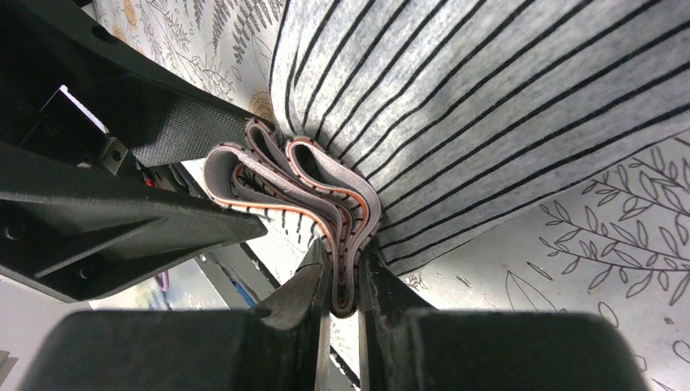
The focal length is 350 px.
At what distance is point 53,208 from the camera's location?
4.56 inches

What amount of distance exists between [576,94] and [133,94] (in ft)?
0.51

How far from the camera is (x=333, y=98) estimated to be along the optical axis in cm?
11.7

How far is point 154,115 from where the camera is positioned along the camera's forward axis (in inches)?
6.03

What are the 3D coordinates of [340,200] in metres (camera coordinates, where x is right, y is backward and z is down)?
(-0.003, -0.125, 0.000)

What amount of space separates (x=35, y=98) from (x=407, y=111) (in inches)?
5.64

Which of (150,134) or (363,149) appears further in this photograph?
(150,134)

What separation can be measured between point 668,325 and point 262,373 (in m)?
0.10

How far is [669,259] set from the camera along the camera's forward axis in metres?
0.08

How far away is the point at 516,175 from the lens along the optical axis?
0.298 feet

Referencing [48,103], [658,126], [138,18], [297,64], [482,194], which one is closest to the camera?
[658,126]

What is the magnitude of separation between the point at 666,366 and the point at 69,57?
213 mm

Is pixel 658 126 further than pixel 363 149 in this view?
No

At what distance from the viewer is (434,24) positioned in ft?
0.29

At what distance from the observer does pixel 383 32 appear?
0.318 feet

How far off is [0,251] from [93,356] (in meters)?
0.12

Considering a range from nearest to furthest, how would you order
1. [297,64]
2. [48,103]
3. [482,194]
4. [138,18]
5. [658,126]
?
[658,126], [482,194], [297,64], [48,103], [138,18]

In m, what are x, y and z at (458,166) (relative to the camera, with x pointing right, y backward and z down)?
(0.031, -0.099, -0.009)

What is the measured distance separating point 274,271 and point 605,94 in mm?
214

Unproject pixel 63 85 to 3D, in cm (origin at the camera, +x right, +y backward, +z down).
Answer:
(-11.7, -14.2, -4.7)

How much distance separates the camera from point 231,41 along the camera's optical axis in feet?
0.56

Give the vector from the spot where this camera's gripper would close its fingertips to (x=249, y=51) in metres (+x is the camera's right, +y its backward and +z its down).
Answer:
(-0.045, -0.014, -0.087)

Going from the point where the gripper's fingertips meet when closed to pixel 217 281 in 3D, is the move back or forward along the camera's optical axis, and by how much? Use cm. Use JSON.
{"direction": "forward", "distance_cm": 19.8}

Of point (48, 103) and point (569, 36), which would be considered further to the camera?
point (48, 103)

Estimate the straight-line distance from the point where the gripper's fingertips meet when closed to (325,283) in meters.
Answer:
0.06

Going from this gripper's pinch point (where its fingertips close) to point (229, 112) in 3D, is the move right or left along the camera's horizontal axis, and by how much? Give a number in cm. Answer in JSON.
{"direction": "left", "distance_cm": 5.2}

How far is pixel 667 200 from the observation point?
74 millimetres
